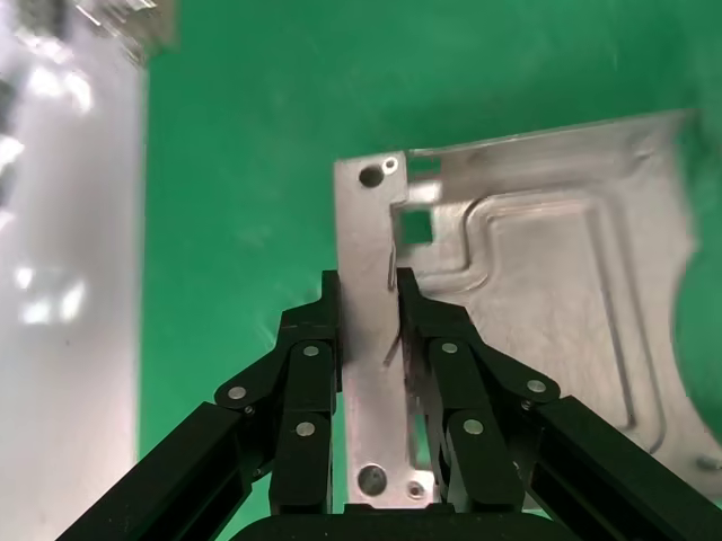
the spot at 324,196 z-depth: 23.3 centimetres
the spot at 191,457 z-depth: 8.8 centimetres
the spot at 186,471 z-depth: 8.5 centimetres
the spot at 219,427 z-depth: 9.5 centimetres
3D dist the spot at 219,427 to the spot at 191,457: 0.9 centimetres
